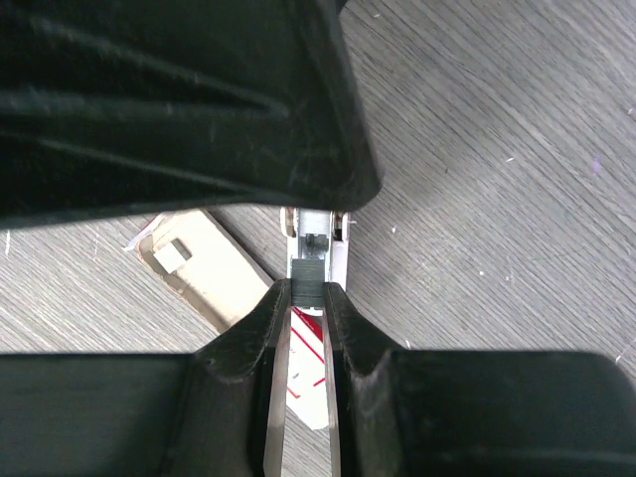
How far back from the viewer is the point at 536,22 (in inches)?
5.80

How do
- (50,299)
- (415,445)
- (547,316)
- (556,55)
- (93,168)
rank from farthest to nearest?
1. (50,299)
2. (547,316)
3. (556,55)
4. (93,168)
5. (415,445)

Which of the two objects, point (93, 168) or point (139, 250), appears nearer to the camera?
point (93, 168)

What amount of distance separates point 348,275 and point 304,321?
3.0 cm

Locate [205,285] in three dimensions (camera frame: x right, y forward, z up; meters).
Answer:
(-0.054, 0.196, -0.021)

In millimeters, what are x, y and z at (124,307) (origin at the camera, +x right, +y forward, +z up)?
(-101, 209, -35)

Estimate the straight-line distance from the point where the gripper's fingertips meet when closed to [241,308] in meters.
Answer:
0.060

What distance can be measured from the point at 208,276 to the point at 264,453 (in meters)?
0.134

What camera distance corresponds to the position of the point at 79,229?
0.199 metres

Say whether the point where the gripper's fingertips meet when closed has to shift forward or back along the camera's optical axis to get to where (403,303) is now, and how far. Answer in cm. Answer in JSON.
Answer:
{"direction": "forward", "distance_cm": 3.7}

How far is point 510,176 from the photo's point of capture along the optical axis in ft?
0.538

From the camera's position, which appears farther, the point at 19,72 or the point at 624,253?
the point at 624,253

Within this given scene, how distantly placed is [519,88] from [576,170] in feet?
0.137

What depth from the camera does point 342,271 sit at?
0.584 ft

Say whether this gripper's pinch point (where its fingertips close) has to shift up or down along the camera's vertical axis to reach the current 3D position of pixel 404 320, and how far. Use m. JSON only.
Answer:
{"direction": "down", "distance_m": 0.020}

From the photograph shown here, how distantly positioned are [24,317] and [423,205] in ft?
0.746

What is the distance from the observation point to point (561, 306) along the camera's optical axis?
177mm

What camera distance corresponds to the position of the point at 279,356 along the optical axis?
0.292ft

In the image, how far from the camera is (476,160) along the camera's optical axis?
0.538 ft

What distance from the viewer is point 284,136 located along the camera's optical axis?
65 mm

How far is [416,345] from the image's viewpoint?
0.192 meters

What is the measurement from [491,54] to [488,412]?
160 millimetres

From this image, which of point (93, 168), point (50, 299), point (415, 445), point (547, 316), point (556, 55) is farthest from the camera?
point (50, 299)

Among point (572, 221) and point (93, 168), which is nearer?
point (93, 168)

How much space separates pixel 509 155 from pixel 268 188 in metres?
0.127

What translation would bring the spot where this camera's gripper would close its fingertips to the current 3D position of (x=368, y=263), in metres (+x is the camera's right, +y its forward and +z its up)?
(0.028, 0.034, 0.008)

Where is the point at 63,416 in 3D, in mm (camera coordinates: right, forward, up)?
(-20, 31, -14)
